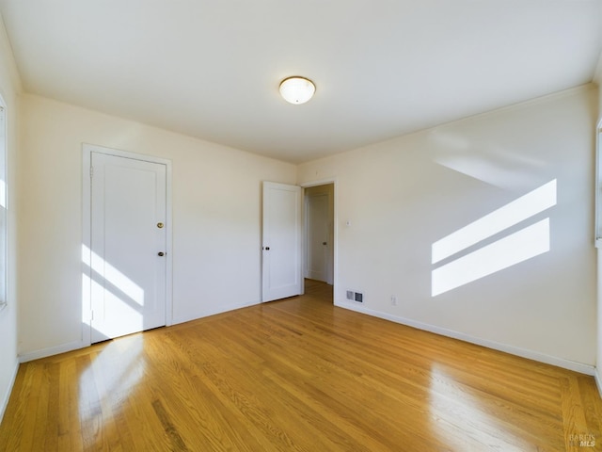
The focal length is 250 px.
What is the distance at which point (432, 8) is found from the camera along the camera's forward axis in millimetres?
1466

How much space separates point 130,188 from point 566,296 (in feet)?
15.1

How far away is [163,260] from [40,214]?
122 cm

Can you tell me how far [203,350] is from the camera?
262 centimetres

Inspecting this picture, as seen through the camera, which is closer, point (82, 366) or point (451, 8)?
point (451, 8)

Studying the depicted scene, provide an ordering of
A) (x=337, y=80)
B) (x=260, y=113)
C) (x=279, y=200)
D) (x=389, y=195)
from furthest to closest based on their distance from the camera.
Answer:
1. (x=279, y=200)
2. (x=389, y=195)
3. (x=260, y=113)
4. (x=337, y=80)

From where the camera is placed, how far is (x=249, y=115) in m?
2.80

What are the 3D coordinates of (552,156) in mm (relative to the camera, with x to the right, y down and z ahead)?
(2359, -648, 2373)

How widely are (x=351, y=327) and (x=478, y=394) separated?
4.93 feet

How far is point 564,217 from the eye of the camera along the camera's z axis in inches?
90.9

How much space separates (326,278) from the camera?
610cm

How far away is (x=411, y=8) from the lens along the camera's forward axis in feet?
4.78

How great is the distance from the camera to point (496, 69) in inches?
78.9

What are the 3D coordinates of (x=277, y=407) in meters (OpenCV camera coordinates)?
(-0.17, 1.29, 1.80)

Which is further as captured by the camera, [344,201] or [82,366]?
[344,201]

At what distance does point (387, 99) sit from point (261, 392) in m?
2.82

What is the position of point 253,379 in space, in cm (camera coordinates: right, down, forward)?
(-40, 129, 212)

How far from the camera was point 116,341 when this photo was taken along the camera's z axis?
2818mm

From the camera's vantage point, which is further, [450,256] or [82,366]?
[450,256]

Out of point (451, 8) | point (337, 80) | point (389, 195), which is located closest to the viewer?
point (451, 8)

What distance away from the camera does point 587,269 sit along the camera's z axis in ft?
7.32

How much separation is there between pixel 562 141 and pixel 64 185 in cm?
483

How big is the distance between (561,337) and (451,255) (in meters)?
1.13
